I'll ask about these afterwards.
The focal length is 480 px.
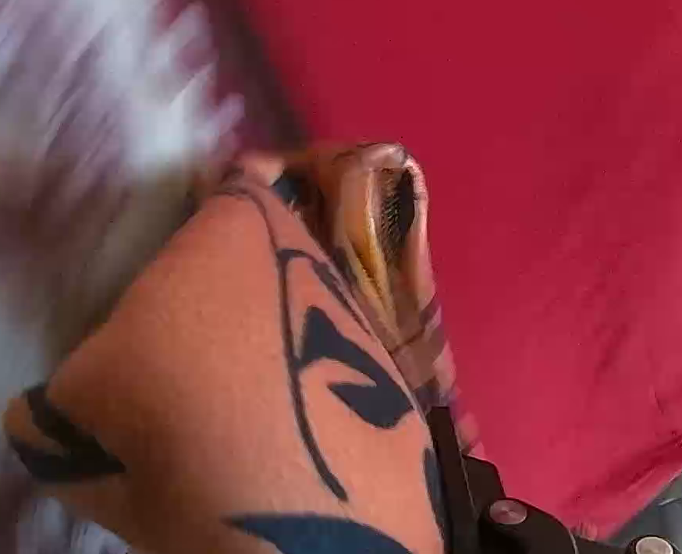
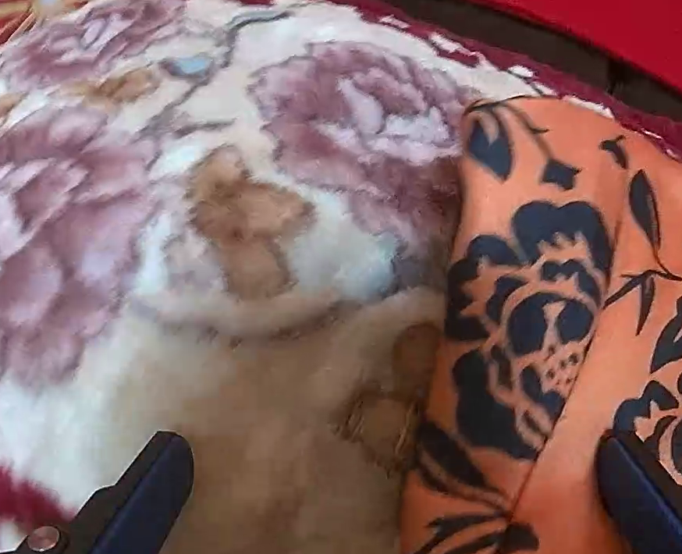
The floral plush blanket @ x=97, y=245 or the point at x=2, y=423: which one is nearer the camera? point at x=2, y=423
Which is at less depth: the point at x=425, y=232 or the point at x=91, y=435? point at x=91, y=435
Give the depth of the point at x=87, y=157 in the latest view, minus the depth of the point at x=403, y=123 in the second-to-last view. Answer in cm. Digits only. -17.8
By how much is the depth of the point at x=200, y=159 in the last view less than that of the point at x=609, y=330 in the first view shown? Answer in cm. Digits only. 30.4
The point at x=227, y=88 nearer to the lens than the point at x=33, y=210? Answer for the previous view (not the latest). No.
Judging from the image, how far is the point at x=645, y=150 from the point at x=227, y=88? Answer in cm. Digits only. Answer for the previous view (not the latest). 42.4
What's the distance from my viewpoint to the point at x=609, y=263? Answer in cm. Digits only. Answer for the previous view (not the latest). 46.7
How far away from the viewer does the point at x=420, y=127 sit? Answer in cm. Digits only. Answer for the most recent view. 23.6
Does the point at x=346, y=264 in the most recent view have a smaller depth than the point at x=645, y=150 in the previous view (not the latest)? Yes.
